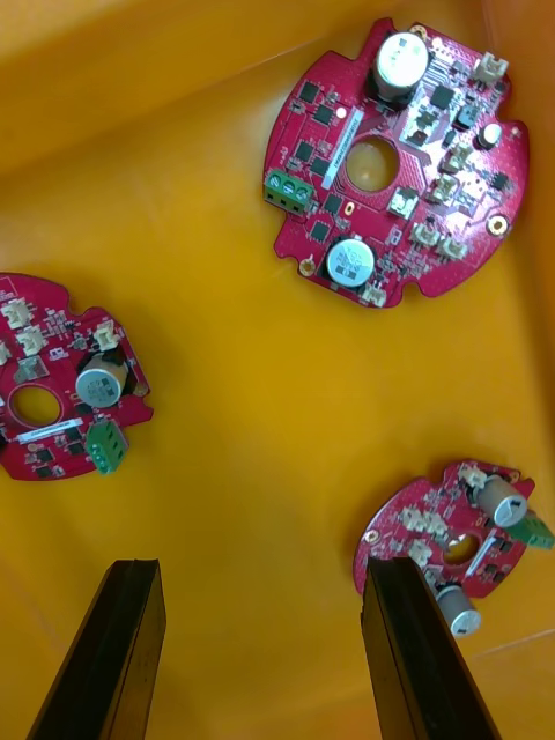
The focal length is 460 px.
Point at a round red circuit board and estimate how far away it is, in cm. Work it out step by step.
Location: (312, 137)
Edges: (280, 113), (513, 219)
Apparent size = √((513 − 280)² + (219 − 113)²) = 256 px
Physical size ≈ 9.1 cm
Depth = focal length × physical size ÷ apparent size = 460 × 9.1 ÷ 256 = 16.4 cm
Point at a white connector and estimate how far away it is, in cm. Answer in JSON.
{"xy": [104, 335], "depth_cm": 16.5}
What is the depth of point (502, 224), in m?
0.161
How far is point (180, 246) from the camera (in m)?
0.173
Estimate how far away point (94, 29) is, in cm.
10.1
